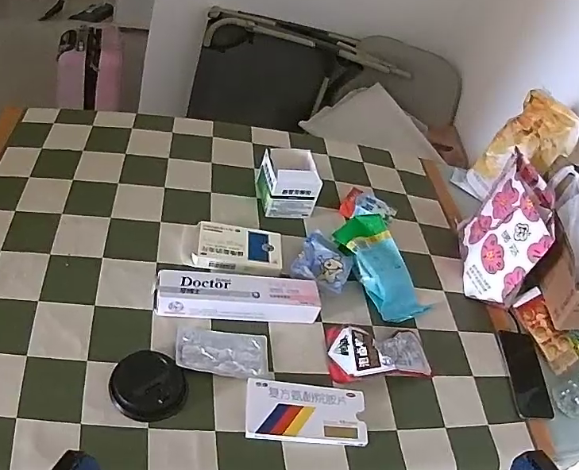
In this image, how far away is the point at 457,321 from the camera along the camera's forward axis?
0.75 meters

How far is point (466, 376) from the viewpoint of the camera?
67.6cm

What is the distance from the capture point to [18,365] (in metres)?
0.48

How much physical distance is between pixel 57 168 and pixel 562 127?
916mm

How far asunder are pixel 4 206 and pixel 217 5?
0.96m

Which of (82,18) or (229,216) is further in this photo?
(82,18)

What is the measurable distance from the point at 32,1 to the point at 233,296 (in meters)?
3.43

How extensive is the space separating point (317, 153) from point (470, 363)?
508 millimetres

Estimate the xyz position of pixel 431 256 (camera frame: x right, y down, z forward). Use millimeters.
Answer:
(255, 34, 853)

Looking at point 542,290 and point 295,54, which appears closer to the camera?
point 542,290

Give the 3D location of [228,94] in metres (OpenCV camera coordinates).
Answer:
(-0.190, -0.443, 1.479)

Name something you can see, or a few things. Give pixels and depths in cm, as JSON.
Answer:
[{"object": "flowered bag", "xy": [512, 241], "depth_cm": 73.8}, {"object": "flat pill box", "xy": [306, 412], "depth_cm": 55.4}, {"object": "blue-green bag", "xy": [385, 273], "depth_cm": 71.6}, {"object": "red wrapper", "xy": [375, 352], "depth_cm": 64.7}, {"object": "phone", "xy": [526, 374], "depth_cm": 71.2}, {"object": "checkered table", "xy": [48, 281], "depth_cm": 57.9}]

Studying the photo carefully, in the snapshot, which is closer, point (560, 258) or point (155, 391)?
point (155, 391)

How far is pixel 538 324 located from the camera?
2.530 feet

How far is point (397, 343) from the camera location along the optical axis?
0.68m

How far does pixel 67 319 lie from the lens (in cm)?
54.9

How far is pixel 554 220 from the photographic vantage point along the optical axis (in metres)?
0.75

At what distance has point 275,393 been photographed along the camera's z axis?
56.2cm
